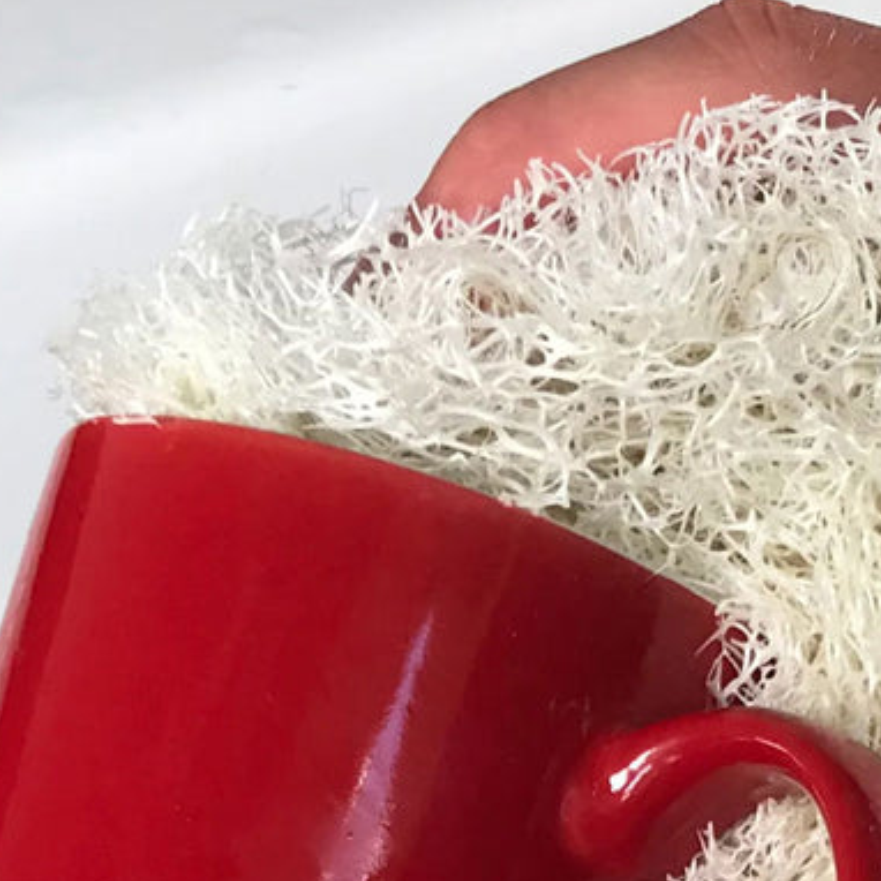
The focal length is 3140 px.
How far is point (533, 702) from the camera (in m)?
0.348
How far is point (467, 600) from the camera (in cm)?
34.5
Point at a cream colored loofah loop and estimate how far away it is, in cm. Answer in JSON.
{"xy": [771, 487], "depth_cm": 37.2}
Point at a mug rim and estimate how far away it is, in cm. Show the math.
Position in the image: (423, 487)
Opposite edges: (81, 418), (713, 607)
Span in pixels = sqrt((713 - 81)**2 + (607 - 418)**2) = 660 px
Physical span ~ 7.2 cm
Depth = focal length * physical span / span in pixels = 3140 * 7.2 / 660 = 34.3 cm
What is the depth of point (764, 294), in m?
0.375
